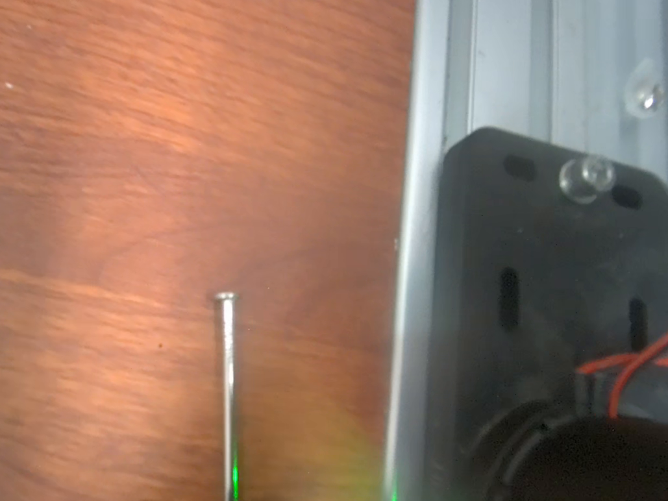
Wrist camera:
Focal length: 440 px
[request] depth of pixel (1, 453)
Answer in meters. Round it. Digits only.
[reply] 0.08
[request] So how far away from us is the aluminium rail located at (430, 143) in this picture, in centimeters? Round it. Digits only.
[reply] 14
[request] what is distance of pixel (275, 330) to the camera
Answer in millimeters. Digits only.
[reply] 107
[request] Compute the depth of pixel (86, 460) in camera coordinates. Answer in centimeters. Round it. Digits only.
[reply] 8
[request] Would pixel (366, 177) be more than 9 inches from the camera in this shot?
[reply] no
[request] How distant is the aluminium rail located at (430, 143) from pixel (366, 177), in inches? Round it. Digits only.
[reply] 1
